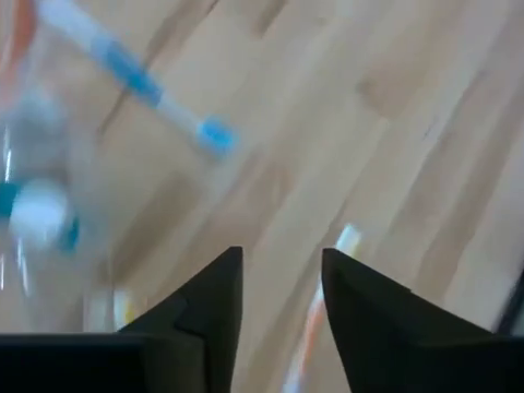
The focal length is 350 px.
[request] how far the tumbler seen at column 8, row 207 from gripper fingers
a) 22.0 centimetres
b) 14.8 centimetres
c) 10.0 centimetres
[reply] a
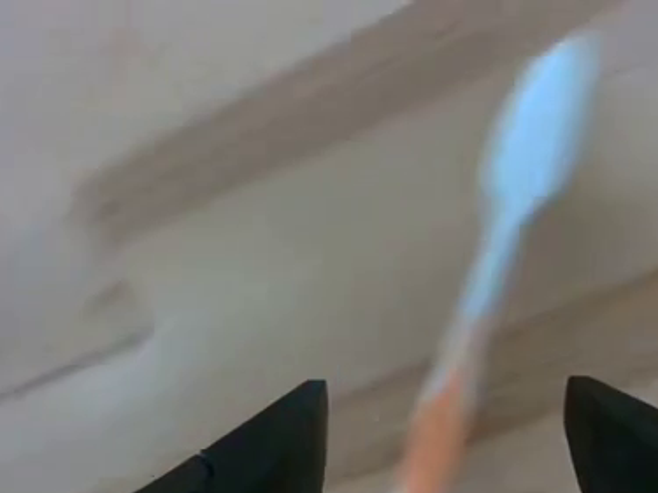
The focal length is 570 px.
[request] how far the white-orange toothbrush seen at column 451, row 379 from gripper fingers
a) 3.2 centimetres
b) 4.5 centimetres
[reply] a
